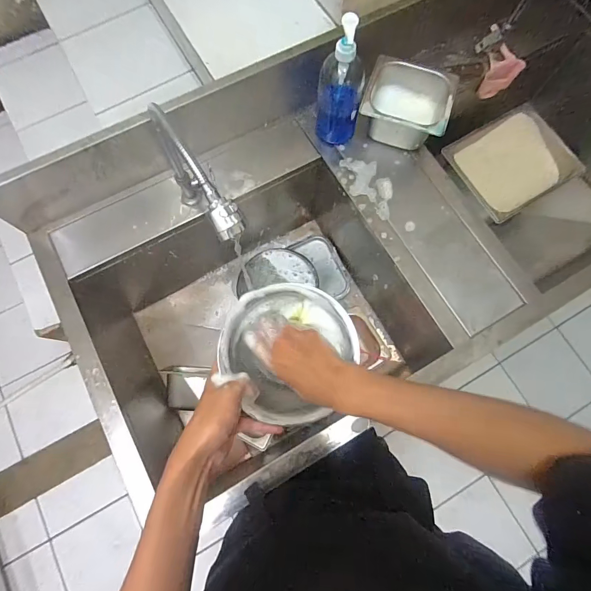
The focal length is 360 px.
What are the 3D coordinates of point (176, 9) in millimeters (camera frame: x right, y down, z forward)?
(-273, -658, 816)

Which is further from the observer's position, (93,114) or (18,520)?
(18,520)

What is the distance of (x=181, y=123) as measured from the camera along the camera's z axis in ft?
2.474

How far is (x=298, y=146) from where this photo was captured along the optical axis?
83.7 centimetres

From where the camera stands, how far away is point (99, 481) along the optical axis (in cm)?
141.0

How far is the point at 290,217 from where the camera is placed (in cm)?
108.2

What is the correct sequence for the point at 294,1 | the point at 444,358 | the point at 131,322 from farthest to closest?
the point at 131,322 → the point at 294,1 → the point at 444,358

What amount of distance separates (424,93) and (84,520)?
1.815m

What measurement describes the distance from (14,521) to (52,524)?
0.469 feet

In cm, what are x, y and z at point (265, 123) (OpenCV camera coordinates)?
(-7.1, -41.2, 85.0)

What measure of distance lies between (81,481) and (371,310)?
1.337 meters

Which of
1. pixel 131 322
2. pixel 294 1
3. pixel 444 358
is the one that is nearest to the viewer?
pixel 444 358

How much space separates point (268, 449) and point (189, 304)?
468 millimetres

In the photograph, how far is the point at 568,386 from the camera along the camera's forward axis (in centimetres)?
162.0

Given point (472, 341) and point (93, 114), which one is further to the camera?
point (93, 114)

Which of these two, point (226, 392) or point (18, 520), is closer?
point (226, 392)

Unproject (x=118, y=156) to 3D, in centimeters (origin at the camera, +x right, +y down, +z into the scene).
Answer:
(-35.1, -27.5, 70.5)

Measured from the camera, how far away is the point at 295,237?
1127 millimetres

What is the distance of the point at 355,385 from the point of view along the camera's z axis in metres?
0.408

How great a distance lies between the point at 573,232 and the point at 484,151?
45.4cm

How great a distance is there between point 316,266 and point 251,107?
452mm

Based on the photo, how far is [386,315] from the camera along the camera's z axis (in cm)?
100.3

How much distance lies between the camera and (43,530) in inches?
52.68
